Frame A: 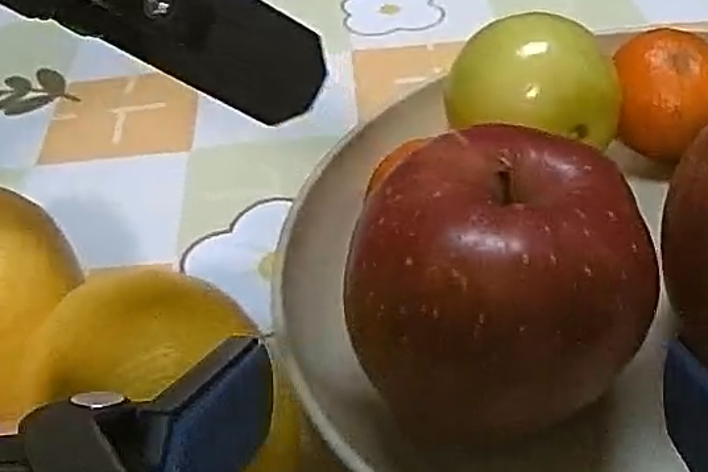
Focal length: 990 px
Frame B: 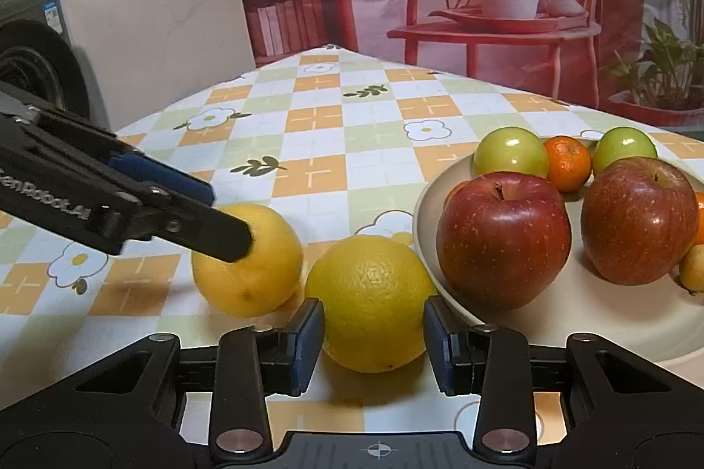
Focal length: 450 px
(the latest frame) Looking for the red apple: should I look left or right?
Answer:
Right
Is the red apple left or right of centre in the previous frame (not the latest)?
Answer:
Right
